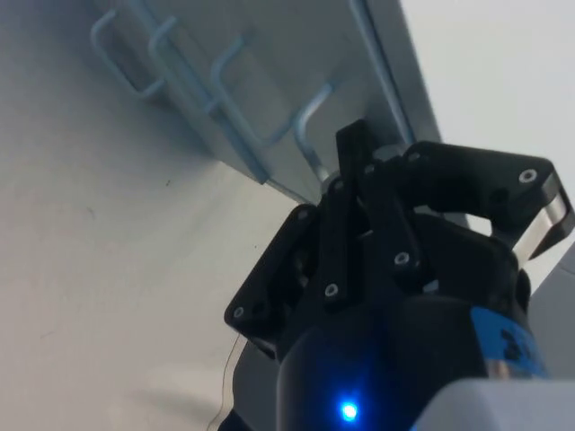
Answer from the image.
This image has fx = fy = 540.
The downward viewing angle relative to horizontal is 44°.
